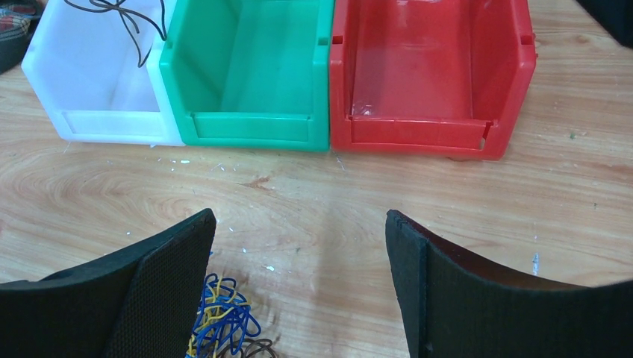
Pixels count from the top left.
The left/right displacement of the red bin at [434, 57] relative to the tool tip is 4.4 in to the right.
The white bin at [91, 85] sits 10.8 in from the gripper's fingertips.
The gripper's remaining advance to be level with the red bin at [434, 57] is 7.0 in.
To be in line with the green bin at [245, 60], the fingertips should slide 2.4 in to the left.
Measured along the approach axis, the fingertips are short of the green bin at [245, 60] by 8.1 in.
